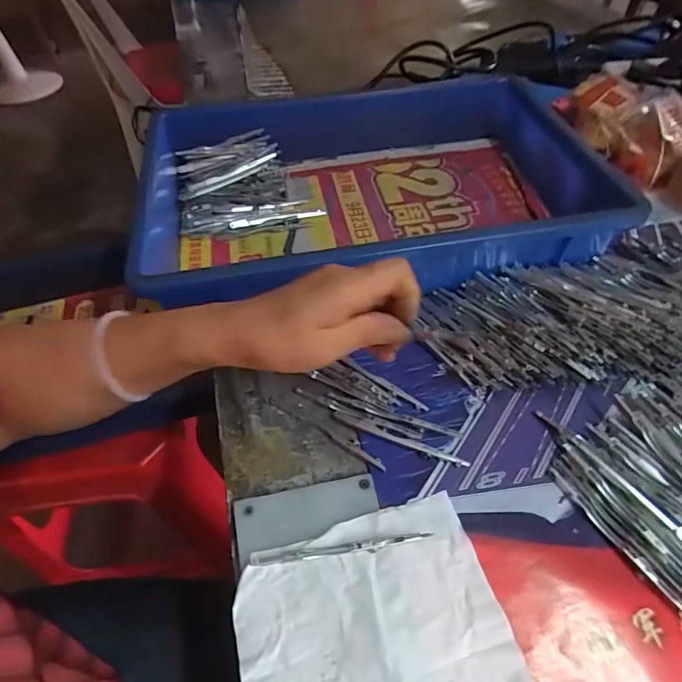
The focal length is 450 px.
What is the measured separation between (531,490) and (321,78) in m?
0.855

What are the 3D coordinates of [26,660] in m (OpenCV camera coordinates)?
(-0.188, 0.191, 0.272)

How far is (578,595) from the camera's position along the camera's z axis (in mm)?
270

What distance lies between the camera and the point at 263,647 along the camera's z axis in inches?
9.86

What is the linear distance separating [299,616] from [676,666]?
8.26 inches

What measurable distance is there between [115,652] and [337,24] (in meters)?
0.933

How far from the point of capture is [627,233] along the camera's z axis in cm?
46.4

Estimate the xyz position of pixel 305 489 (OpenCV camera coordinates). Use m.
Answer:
(-0.024, 0.101, 0.310)

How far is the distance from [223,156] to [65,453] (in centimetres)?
38.9

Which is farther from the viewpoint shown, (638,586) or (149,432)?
(149,432)

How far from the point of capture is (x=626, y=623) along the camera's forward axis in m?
0.261

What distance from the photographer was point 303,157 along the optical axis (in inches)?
22.61

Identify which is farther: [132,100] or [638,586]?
[132,100]

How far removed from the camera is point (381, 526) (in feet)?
0.953

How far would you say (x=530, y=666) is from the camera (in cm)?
24.8

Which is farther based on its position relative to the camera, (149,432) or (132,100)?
(132,100)

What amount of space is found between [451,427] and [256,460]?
0.146m

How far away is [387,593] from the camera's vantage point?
0.267 m

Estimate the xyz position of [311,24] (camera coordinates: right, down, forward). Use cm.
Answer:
(-5.0, -54.1, 77.7)

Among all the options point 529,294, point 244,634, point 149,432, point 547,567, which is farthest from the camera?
point 149,432

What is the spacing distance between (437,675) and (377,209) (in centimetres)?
42.4

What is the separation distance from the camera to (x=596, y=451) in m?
0.315

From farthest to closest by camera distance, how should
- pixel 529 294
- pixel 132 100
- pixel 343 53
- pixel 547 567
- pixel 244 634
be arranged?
pixel 132 100 → pixel 343 53 → pixel 529 294 → pixel 547 567 → pixel 244 634
